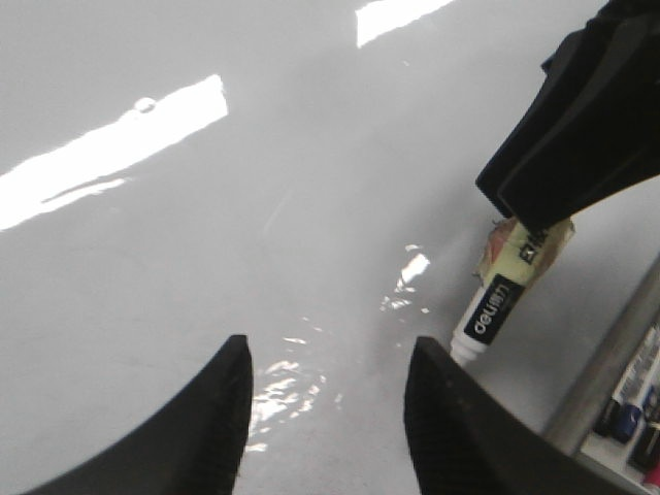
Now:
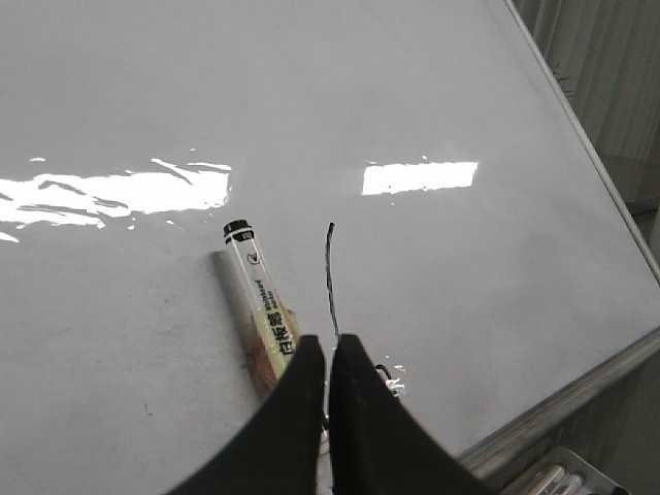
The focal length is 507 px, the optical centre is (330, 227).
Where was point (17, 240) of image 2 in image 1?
out of view
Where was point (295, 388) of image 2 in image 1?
on the gripper
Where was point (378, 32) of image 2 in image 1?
out of view
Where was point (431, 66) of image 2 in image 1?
out of view
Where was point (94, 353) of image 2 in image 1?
out of view
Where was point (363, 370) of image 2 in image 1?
on the gripper
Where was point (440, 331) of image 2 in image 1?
hidden
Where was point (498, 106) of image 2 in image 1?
out of view
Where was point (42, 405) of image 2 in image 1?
out of view
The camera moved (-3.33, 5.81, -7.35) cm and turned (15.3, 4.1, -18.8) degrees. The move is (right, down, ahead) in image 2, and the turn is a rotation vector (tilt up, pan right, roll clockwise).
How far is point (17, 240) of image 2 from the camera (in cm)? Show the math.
In image 1: out of view, so can't triangulate
Depth by eye ≈ 21.0 cm
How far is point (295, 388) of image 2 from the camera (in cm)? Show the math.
In image 1: it moves with the camera, so can't triangulate
Depth by eye ≈ 8.8 cm
